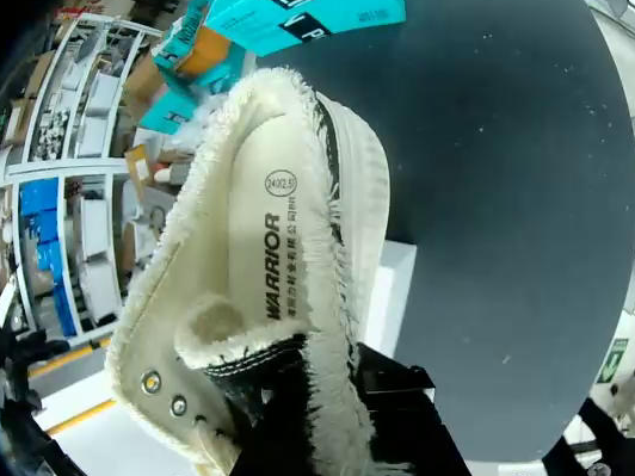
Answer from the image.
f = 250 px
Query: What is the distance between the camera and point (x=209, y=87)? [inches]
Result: 52.3 in.
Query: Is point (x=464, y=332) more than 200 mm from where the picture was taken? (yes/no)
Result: Yes.
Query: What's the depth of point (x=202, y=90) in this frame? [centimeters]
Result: 131.9 cm.
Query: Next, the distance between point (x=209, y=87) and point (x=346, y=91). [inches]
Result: 57.7 in.
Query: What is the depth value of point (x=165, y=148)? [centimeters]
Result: 148.5 cm.
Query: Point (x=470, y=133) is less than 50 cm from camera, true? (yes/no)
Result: Yes.
